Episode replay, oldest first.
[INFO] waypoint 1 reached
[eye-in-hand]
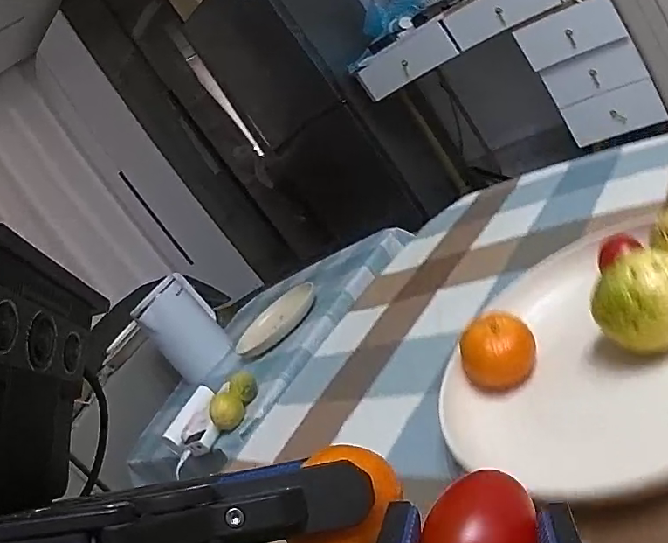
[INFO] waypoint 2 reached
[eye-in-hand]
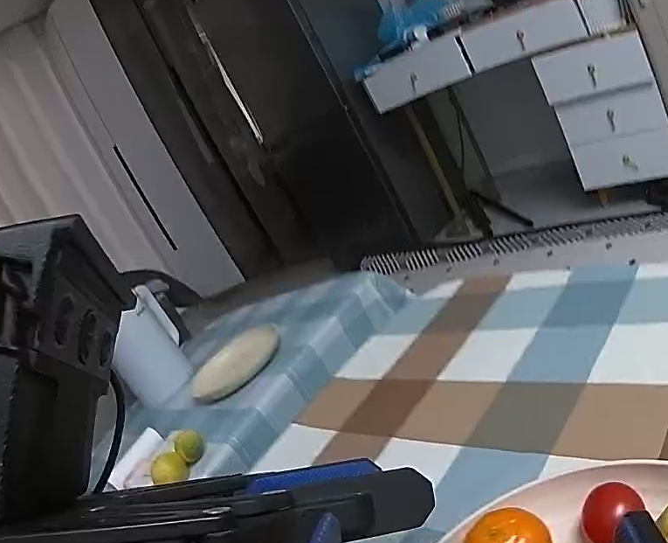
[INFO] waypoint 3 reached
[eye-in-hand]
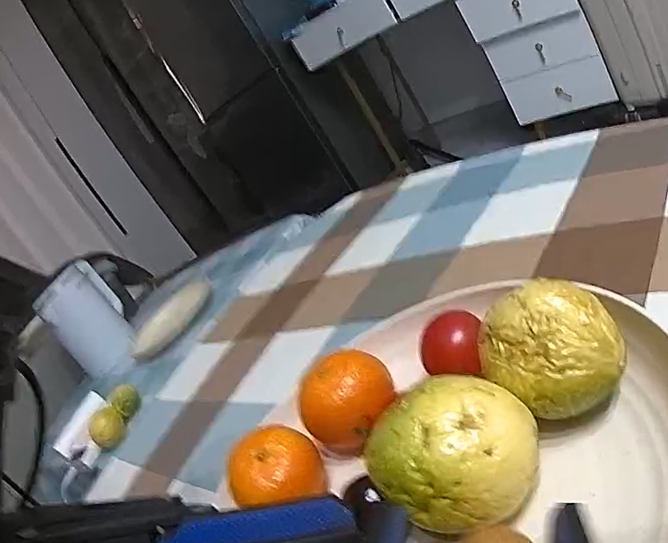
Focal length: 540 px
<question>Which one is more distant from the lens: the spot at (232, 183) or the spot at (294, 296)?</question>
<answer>The spot at (232, 183)</answer>
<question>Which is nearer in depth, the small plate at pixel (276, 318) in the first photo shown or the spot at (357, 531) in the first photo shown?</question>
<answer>The spot at (357, 531) in the first photo shown</answer>
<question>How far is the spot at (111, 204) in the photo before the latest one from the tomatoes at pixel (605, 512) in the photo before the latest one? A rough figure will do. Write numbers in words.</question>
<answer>Three thousand six hundred ninety-four millimetres</answer>
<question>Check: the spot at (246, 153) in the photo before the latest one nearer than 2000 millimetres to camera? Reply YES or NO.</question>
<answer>NO</answer>
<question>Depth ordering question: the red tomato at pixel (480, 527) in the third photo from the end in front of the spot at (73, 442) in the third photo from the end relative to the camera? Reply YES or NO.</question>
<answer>YES</answer>
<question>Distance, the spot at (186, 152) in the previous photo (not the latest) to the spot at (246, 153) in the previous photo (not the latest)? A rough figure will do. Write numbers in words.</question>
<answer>Four hundred eighty-one millimetres</answer>
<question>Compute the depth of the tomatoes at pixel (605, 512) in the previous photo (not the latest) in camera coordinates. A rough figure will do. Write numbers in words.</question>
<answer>One hundred ninety-one millimetres</answer>
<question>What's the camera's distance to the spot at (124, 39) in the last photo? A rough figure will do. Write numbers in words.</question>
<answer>Two thousand three hundred thirty-nine millimetres</answer>
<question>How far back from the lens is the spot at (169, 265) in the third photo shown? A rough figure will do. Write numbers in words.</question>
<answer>Three thousand three hundred sixty-three millimetres</answer>
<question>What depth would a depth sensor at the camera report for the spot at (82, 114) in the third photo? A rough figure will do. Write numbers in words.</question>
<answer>Two thousand eight hundred fifty-five millimetres</answer>
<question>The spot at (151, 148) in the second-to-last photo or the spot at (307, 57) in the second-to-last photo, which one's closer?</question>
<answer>The spot at (307, 57) in the second-to-last photo</answer>
